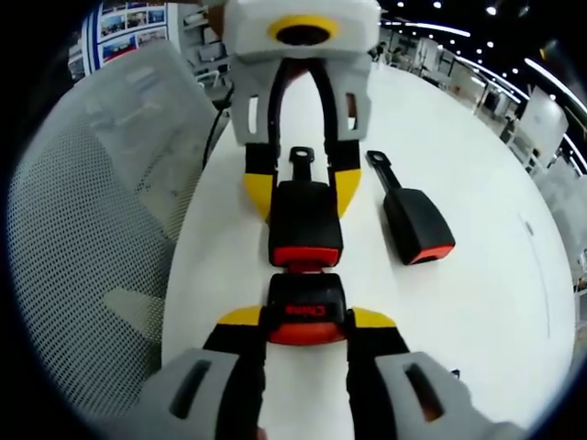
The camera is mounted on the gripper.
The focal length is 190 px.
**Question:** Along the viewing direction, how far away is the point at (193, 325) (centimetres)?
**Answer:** 11.4 centimeters

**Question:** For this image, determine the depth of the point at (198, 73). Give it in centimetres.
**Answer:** 153.8 centimeters

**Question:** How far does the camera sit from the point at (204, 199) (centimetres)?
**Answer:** 18.1 centimeters

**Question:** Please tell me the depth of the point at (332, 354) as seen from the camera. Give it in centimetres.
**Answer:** 11.1 centimeters

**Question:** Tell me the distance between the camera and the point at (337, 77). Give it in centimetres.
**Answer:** 9.6 centimeters

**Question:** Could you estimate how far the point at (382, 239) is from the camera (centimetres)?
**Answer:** 16.3 centimeters

